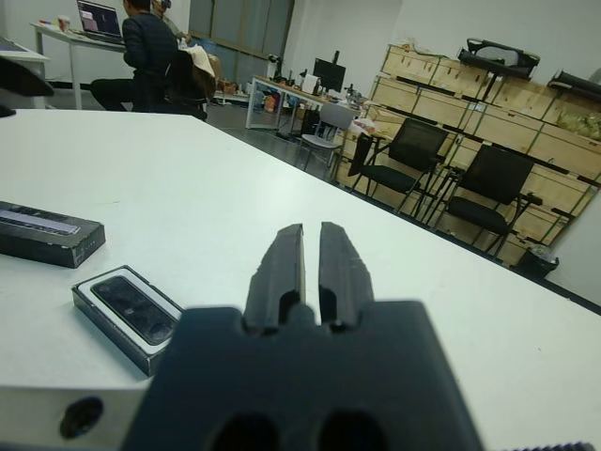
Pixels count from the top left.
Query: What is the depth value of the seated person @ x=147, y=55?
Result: 182 centimeters.
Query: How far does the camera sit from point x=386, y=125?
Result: It's 299 centimeters away.
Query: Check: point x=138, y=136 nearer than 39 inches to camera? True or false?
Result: True.
